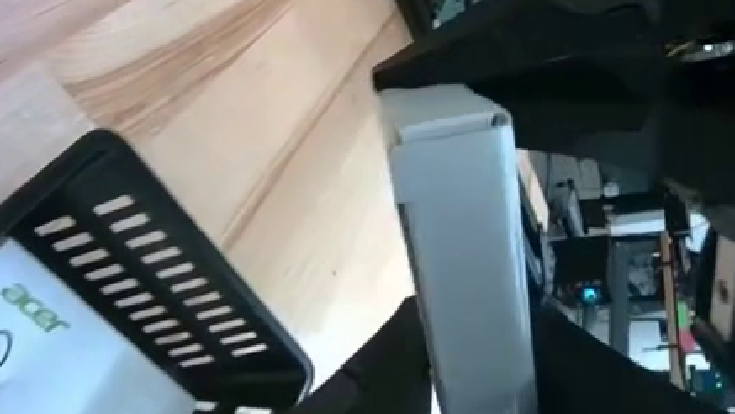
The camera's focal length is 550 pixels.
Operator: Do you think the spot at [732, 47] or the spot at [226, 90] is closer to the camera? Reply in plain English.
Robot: Between the spot at [226, 90] and the spot at [732, 47], the nearer to the camera turns out to be the spot at [732, 47].
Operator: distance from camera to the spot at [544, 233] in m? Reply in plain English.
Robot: The range from the camera to the spot at [544, 233] is 0.655 meters.
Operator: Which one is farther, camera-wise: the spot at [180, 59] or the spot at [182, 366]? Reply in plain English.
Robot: Of the spot at [180, 59] and the spot at [182, 366], the more remote from the camera is the spot at [180, 59].
